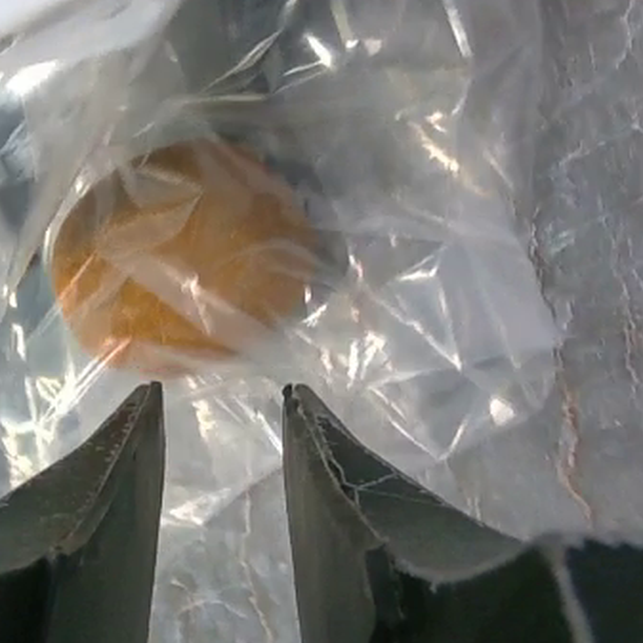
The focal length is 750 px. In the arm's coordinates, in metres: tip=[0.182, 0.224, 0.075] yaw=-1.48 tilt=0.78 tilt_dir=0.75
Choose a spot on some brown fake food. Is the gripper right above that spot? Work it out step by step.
Brown fake food: pixel (186, 250)
Where the gripper would land: (348, 309)
Offset right in the picture: about -0.028 m
Offset up in the picture: about 0.020 m
Picture right, in the arm's axes = (cos(yaw), sin(yaw)) = (cos(-1.48), sin(-1.48)) = (0.091, -0.996)
Picture up, in the arm's axes = (-sin(yaw), cos(yaw)) = (0.996, 0.091)
Move = offset right * picture right + offset up * picture up = -0.028 * (0.091, -0.996) + 0.020 * (0.996, 0.091) = (0.017, 0.030) m
Goal = tip + move = (0.182, 0.224) + (0.017, 0.030) = (0.199, 0.254) m
Length of the move = sqrt(0.017^2 + 0.030^2) = 0.034 m
Lined up (within 0.02 m)? 0.034 >= 0.02, so no
